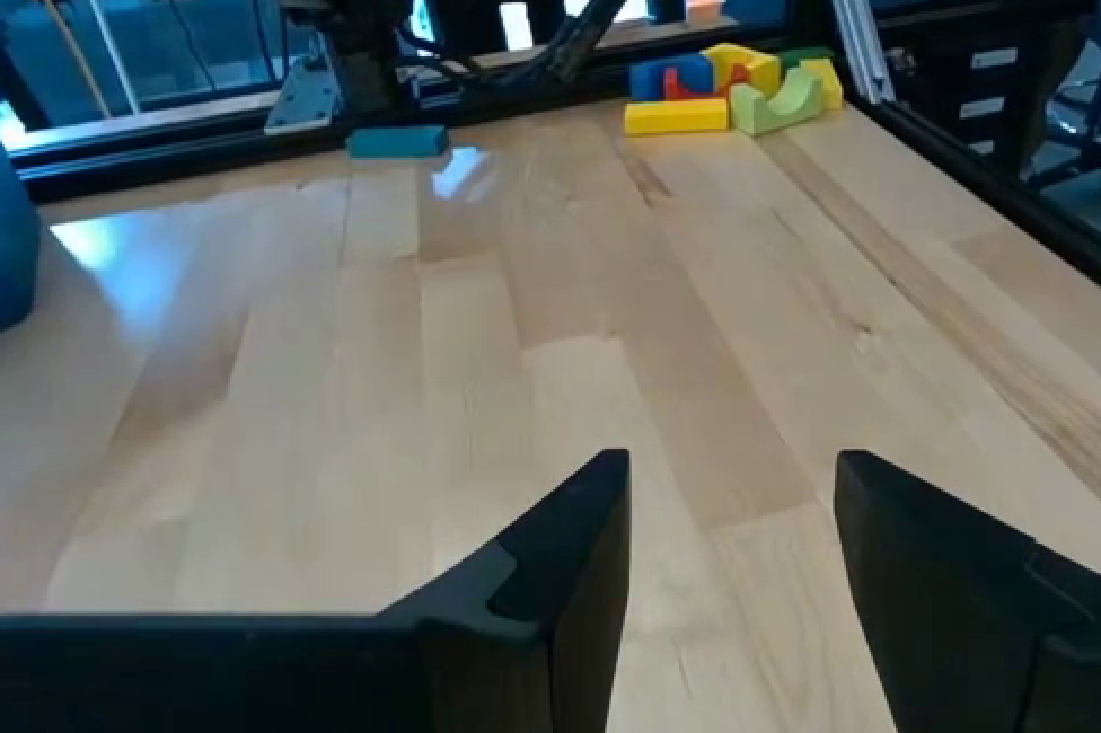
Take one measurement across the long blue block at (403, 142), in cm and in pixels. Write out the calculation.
Real size ≈ 7.6 cm
Edge pixels: (348, 142), (447, 142)
Apparent size = 447 − 348 = 99 px
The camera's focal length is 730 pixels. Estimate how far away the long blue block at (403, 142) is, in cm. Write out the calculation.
Depth = focal length × real size / apparent size = 730 × 7.6 / 99 = 56.0 cm
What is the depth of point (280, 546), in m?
0.27
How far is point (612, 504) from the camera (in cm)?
8.5
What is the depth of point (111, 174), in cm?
53.4
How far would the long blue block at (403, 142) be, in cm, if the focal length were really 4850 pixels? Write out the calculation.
Depth = focal length × real size / apparent size = 4850 × 7.6 / 99 = 372.3 cm
